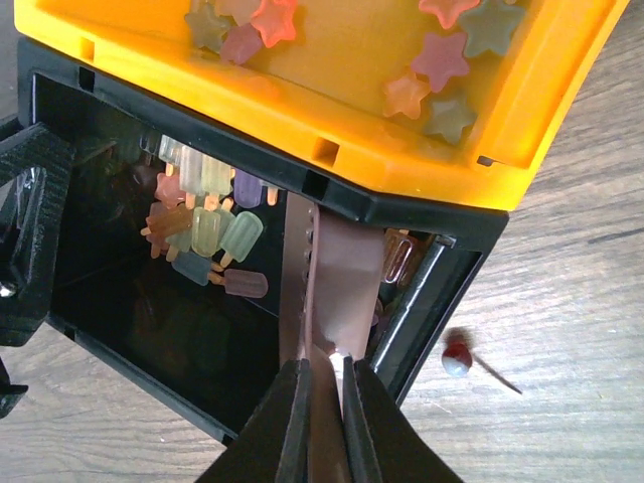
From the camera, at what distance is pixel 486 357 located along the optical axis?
18.8 cm

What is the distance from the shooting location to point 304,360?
0.091 metres

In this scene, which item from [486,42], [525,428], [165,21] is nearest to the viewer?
[486,42]

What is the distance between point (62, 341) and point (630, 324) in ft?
1.244

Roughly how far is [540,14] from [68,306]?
21.6cm

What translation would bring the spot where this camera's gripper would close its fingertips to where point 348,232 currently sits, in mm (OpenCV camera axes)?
(7, -37, 17)

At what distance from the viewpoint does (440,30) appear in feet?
0.489

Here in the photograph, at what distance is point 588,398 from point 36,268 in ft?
0.806

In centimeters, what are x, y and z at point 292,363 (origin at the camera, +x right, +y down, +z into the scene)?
(-0.6, 2.8, 9.0)

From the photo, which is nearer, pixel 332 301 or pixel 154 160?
pixel 332 301

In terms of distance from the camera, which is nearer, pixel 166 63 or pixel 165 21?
pixel 166 63

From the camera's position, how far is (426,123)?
15.8 cm

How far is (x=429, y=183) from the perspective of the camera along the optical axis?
10.9 centimetres

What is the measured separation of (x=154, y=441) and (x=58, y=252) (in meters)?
0.202

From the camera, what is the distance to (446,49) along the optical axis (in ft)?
0.483

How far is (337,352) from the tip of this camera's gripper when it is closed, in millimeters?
18

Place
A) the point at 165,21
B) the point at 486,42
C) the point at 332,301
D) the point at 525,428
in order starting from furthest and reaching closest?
the point at 525,428
the point at 165,21
the point at 486,42
the point at 332,301

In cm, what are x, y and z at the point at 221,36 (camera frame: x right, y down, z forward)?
(-4.5, -9.3, 17.7)

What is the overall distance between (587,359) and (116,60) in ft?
0.715

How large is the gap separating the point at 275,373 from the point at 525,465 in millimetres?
135

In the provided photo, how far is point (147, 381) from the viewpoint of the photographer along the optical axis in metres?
0.170

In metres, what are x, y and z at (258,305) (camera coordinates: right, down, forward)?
(-0.035, 0.036, 0.223)

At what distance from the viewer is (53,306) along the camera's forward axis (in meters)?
0.181

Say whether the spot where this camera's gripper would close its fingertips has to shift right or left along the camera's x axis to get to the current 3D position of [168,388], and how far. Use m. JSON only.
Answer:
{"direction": "left", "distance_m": 0.067}

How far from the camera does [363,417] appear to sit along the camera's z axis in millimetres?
66

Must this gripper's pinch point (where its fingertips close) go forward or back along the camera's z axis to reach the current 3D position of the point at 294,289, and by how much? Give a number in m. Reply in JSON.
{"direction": "forward", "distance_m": 0.079}
